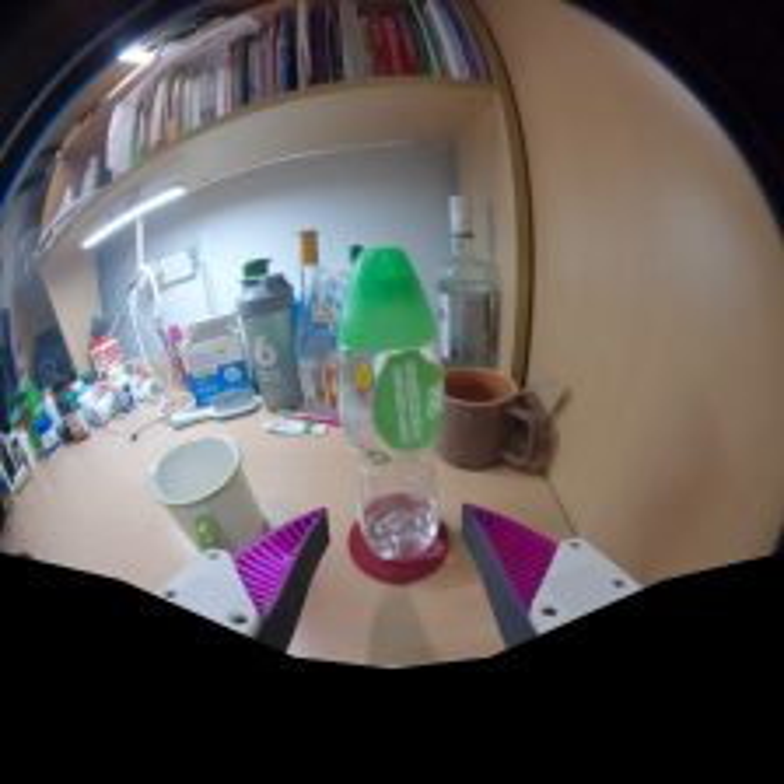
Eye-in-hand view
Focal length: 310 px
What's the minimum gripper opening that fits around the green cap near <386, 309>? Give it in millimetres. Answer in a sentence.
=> The physical width of the green cap near <386, 309> comes out to 40 millimetres.
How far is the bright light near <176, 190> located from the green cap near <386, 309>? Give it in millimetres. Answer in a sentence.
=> The vector from the bright light near <176, 190> to the green cap near <386, 309> has a length of 480 millimetres.
